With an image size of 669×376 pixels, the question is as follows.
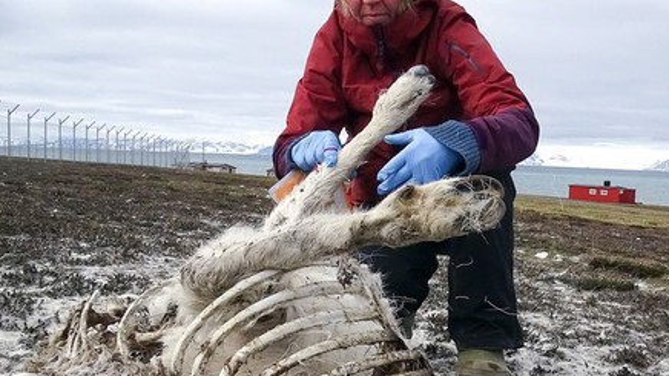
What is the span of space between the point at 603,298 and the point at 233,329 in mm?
6404

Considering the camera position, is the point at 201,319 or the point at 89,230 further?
the point at 89,230

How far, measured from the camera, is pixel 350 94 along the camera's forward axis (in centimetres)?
420

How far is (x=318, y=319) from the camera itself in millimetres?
2587

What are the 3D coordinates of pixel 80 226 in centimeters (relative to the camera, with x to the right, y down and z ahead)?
(-392, 61, 1142)

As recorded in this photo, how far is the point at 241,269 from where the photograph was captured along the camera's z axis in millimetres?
2821

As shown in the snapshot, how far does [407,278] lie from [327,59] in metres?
1.45

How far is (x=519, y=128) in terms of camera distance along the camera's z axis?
339 cm

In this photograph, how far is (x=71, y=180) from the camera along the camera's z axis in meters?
26.1

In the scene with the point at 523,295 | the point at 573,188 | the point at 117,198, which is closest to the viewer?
the point at 523,295

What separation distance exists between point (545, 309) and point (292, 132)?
3986 mm

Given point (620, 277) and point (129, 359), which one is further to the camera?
point (620, 277)

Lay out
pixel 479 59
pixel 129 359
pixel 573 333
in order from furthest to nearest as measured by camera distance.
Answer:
pixel 573 333 > pixel 479 59 > pixel 129 359

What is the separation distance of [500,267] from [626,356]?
178 cm

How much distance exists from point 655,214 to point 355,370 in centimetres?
4151

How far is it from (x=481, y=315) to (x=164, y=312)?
175cm

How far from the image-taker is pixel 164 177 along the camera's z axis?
39.0 meters

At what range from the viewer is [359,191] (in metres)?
4.31

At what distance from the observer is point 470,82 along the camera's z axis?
3810 millimetres

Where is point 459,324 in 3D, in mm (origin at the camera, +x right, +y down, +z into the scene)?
(750, 819, 4079)

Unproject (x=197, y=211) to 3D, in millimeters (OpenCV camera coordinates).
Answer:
(-3358, 577, 17804)

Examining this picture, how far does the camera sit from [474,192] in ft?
7.51

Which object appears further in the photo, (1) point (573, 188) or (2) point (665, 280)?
(1) point (573, 188)
